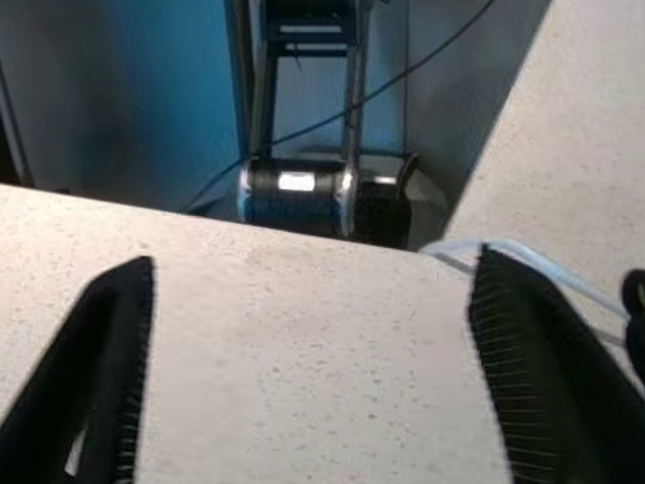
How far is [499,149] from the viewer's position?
0.624 metres

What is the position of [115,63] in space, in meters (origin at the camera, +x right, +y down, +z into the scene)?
(-0.423, -0.361, 1.775)

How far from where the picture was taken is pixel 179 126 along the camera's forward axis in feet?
5.952

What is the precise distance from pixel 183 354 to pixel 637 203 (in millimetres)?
297

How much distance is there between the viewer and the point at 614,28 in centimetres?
78.8

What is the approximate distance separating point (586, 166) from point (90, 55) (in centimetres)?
139.2

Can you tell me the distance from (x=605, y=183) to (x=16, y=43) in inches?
60.62

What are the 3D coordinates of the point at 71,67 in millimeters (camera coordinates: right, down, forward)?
(-526, -363, 1813)

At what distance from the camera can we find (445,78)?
156.6 cm

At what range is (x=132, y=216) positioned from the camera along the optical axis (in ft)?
1.859

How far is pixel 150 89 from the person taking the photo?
178.3cm

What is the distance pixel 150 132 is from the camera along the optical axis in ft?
6.058

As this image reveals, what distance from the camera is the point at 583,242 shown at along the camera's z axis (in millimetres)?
522

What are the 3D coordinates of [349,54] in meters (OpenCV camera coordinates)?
(0.036, -0.272, 1.304)

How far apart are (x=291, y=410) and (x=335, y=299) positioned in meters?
0.088

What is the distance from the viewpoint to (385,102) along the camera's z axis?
1.618 meters
